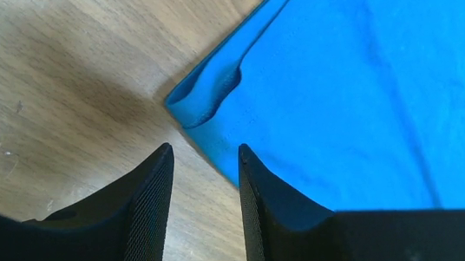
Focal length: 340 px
Query: Relative to the hand, does the blue cloth at <353, 80> fall on the left or right?
Result: right
Query: Along the viewing direction, how far away is the blue cloth at <353, 80> in m? Digits only.
Result: 0.225
